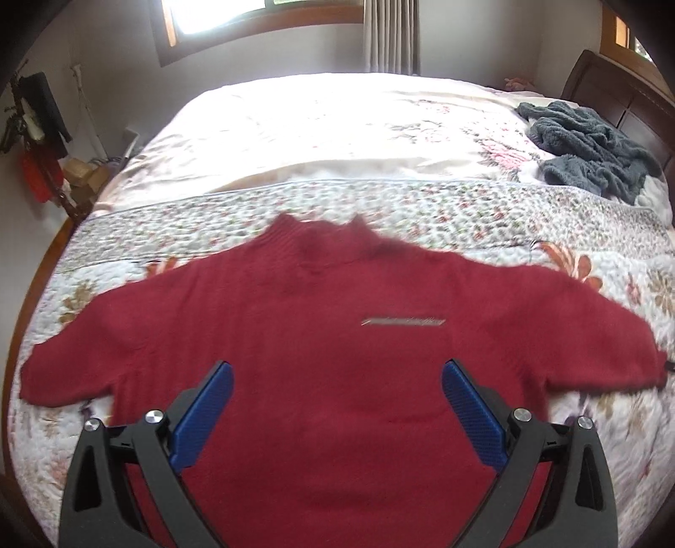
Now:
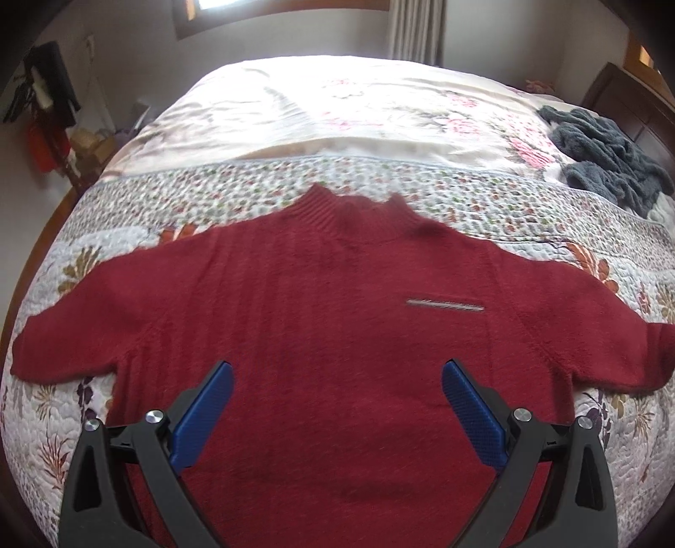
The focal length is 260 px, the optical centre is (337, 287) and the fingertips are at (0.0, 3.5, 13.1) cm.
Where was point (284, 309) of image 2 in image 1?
[253, 333]
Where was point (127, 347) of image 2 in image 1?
[121, 371]
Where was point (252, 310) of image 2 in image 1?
[226, 336]
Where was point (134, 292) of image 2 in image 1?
[125, 322]
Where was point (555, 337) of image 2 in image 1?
[526, 343]
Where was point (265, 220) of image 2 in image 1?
[236, 251]
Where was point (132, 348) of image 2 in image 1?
[125, 372]
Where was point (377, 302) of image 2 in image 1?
[337, 323]
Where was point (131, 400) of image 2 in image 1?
[125, 419]
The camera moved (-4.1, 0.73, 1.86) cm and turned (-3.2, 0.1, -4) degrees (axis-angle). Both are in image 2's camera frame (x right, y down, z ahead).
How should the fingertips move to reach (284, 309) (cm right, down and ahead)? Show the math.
Match in image 1: (253, 333)
Lens distortion: too large to triangulate
Depth ≈ 23.5 cm
Right of the camera = (x − centre x) × depth / focal length = (284 − 337) × 23.5 / 260 = -4.8 cm
Down from the camera = (y − centre y) × depth / focal length = (309 − 287) × 23.5 / 260 = 2.0 cm
From the fingertips = (right, down, depth) − fingertips = (-4.8, 2.0, 23.5) − (0.0, 3.5, 13.1) = (-4.8, -1.5, 10.4) cm
Between the fingers? no
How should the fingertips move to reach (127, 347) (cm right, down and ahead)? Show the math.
Match in image 1: (121, 371)
Lens distortion: too large to triangulate
Depth ≈ 19.5 cm
Right of the camera ≈ -21.5 cm
Down from the camera ≈ 6.1 cm
From the fingertips = (right, down, depth) − fingertips = (-21.5, 6.1, 19.5) − (0.0, 3.5, 13.1) = (-21.5, 2.6, 6.4) cm
Between the fingers? no
